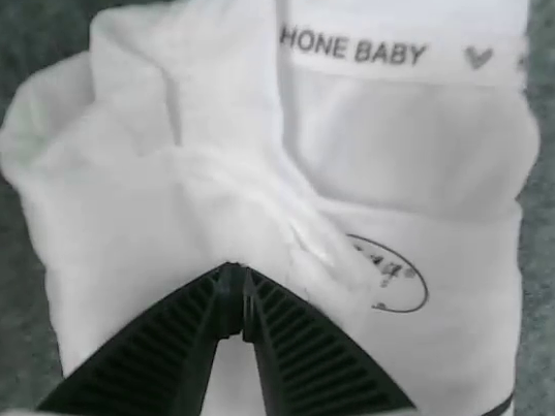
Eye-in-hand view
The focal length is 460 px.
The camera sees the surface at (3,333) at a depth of 0.122 m.
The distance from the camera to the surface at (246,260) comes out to 0.116 m.
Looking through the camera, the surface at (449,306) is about 0.124 m away.
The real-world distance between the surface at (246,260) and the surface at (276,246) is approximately 0.008 m.
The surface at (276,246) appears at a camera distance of 0.115 m.
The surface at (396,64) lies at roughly 0.104 m from the camera.
